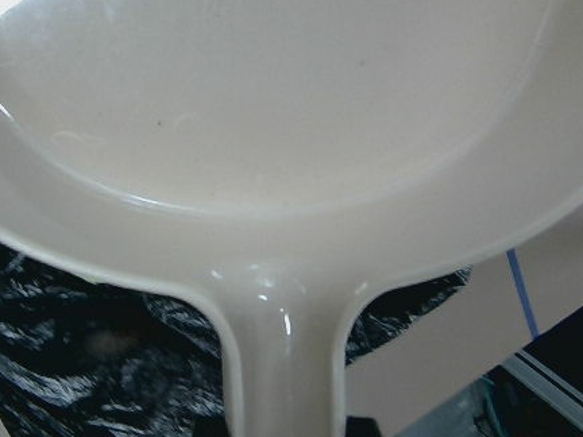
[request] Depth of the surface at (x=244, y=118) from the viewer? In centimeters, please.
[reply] About 20 cm.
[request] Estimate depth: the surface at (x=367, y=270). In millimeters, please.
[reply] Depth: 155 mm.
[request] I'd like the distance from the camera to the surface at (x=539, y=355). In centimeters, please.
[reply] Around 140 cm.
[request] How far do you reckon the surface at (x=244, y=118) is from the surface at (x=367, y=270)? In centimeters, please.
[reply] About 7 cm apart.
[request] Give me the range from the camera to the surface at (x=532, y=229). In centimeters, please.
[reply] The surface at (x=532, y=229) sits about 16 cm away.
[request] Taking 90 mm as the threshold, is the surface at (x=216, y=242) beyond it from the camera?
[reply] Yes.
